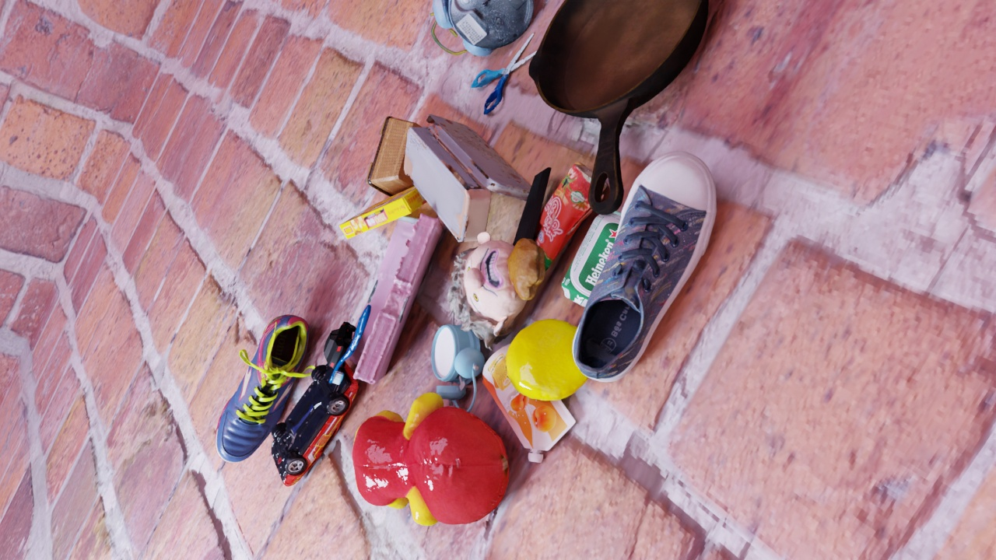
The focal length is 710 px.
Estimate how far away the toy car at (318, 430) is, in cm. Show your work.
Edges: (349, 364), (277, 471)
Actual span ≈ 18.4 cm
Span in pixels = sqrt((349 - 277)^2 + (471 - 364)^2) = 129 px
Depth = focal length * actual span / span in pixels = 710 * 18.4 / 129 = 101.3 cm
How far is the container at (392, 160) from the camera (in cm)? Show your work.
Edges: (407, 120), (386, 195)
Actual span ≈ 11.6 cm
Span in pixels = sqrt((407 - 386)^2 + (195 - 120)^2) = 78 px
Depth = focal length * actual span / span in pixels = 710 * 11.6 / 78 = 105.6 cm
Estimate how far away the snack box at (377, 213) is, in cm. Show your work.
Edges: (342, 233), (421, 196)
Actual span ≈ 12.8 cm
Span in pixels = sqrt((421 - 342)^2 + (233 - 196)^2) = 87 px
Depth = focal length * actual span / span in pixels = 710 * 12.8 / 87 = 104.5 cm
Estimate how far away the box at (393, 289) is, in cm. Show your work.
Edges: (424, 215), (358, 380)
Actual span ≈ 24.5 cm
Span in pixels = sqrt((424 - 358)^2 + (380 - 215)^2) = 178 px
Depth = focal length * actual span / span in pixels = 710 * 24.5 / 178 = 97.7 cm
